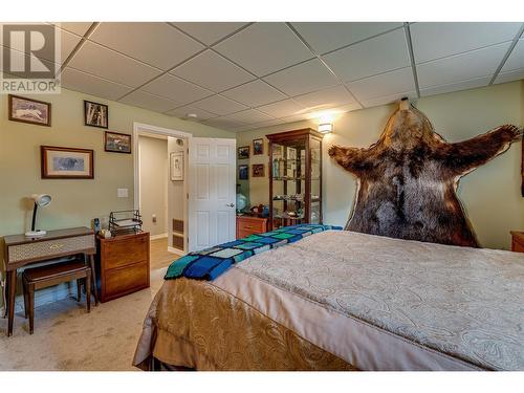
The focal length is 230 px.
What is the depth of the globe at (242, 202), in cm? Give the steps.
Edge pixels: (240, 193), (240, 211)
Physical span ≈ 35.3 cm
Apparent span = 211 − 193 = 18 px
Distance = focal length × physical span / apparent span = 230 × 35.3 / 18 = 451.1 cm
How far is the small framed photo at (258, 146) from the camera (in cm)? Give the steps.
Edge pixels: (258, 138), (258, 155)
Physical span ≈ 30.3 cm
Apparent span = 155 − 138 = 17 px
Distance = focal length × physical span / apparent span = 230 × 30.3 / 17 = 409.9 cm
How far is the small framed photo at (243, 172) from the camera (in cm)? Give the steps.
Edge pixels: (243, 164), (243, 180)
Physical span ≈ 29.9 cm
Apparent span = 180 − 164 = 16 px
Distance = focal length × physical span / apparent span = 230 × 29.9 / 16 = 429.8 cm
